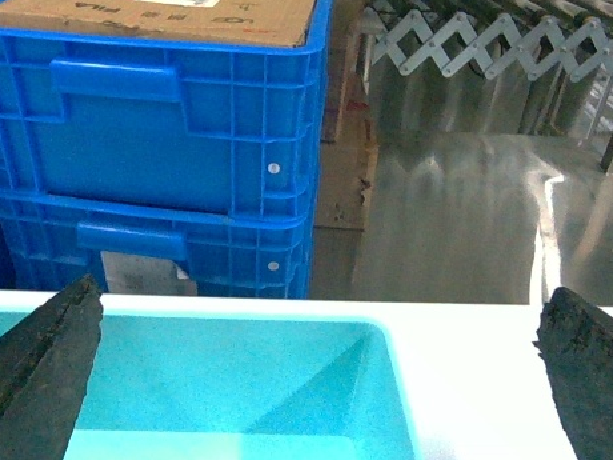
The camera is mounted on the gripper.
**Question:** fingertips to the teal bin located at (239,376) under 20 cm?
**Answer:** nope

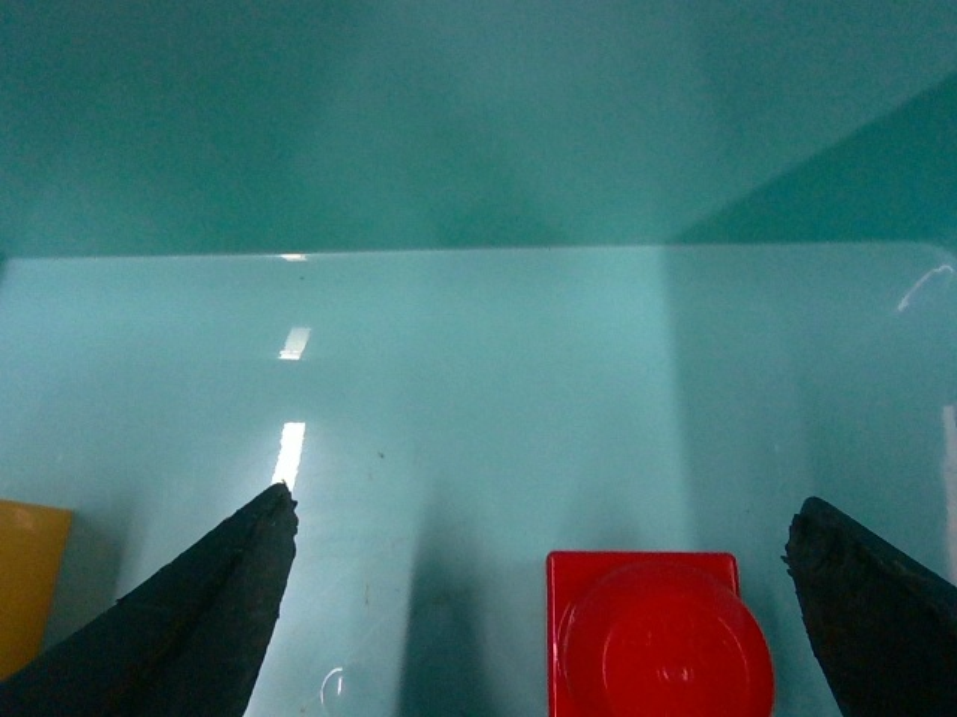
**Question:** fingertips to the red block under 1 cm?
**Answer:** nope

